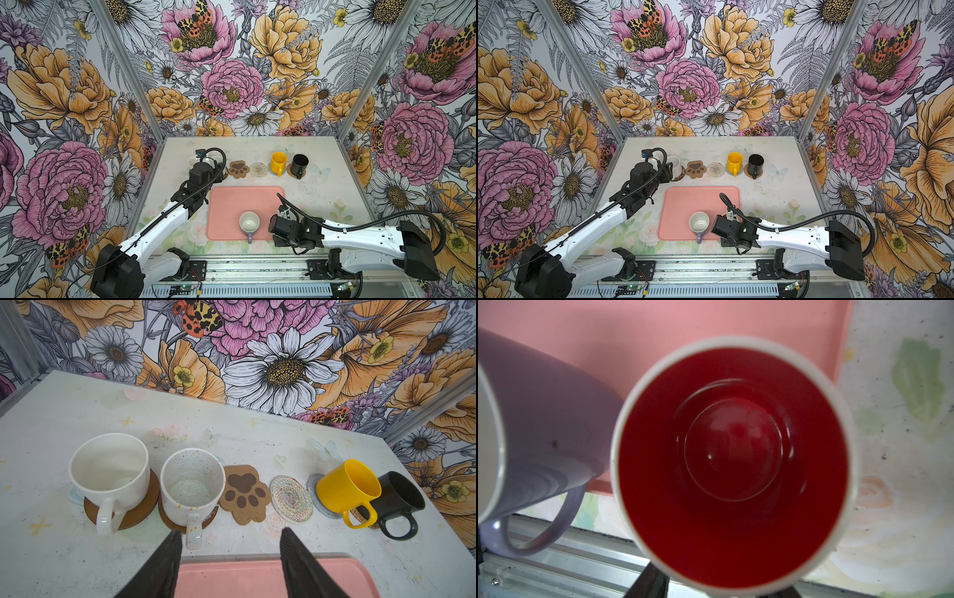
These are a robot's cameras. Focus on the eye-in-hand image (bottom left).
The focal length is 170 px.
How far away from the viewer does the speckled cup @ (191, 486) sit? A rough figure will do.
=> 31 centimeters
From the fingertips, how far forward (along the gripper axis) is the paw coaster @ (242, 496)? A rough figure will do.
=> 20 centimeters
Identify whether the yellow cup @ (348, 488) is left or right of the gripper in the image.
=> Right
